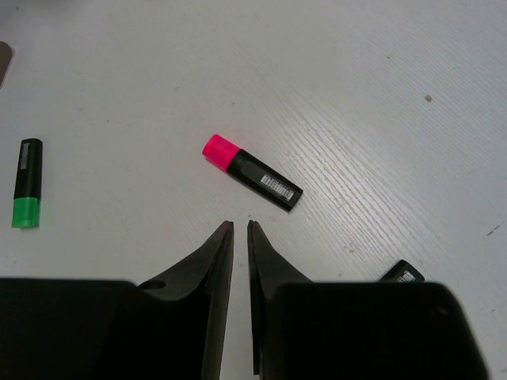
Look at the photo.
Along the gripper's pointing direction, the pink-capped highlighter at (227, 156) lies ahead of the fingertips by 13.6 centimetres.
The gripper's remaining advance to be level with the green highlighter at (28, 178) is 15.3 centimetres.
Relative to my fingers, the pink-capped highlighter at (227, 156) is on my left.
